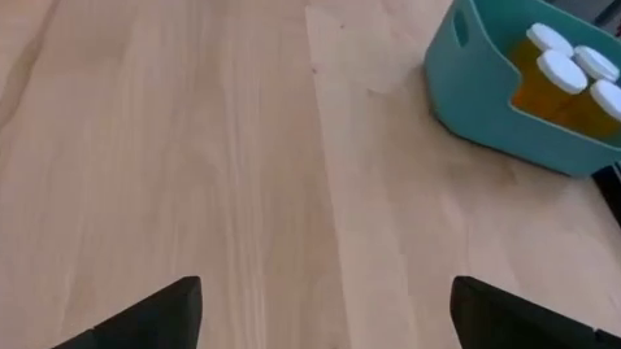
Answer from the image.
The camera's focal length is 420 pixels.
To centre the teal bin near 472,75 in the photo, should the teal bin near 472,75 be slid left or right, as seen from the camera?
left
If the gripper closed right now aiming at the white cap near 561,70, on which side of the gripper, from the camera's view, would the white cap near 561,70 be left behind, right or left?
right
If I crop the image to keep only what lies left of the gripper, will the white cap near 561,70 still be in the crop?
no
